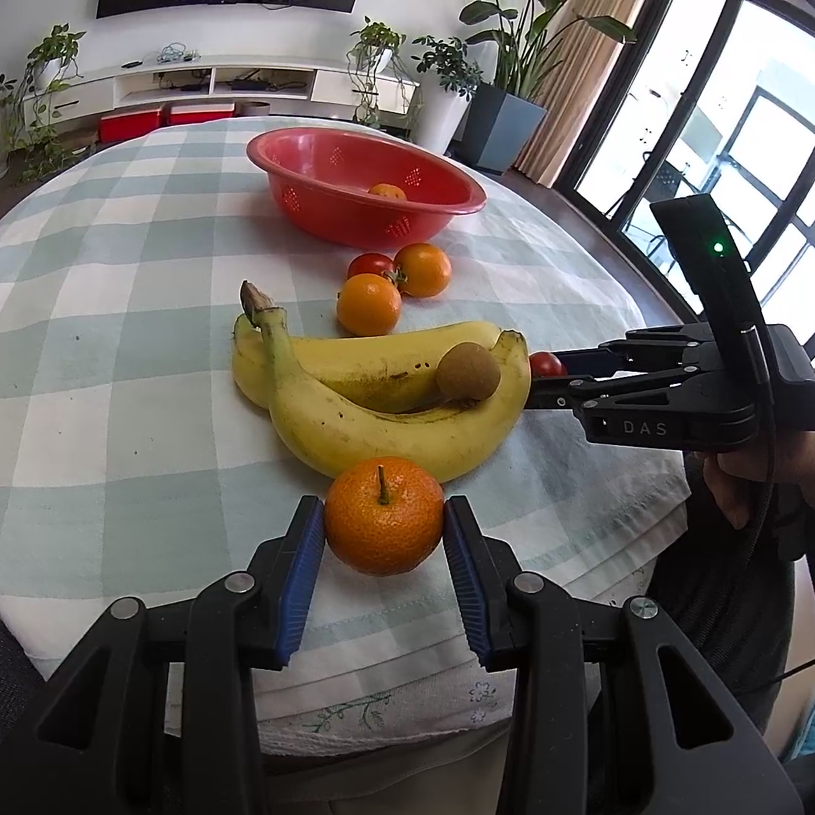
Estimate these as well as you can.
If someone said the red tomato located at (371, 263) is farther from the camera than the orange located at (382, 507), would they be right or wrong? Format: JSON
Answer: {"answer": "right"}
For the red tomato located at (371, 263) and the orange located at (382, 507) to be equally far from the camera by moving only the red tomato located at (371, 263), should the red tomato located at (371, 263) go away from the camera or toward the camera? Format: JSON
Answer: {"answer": "toward the camera"}
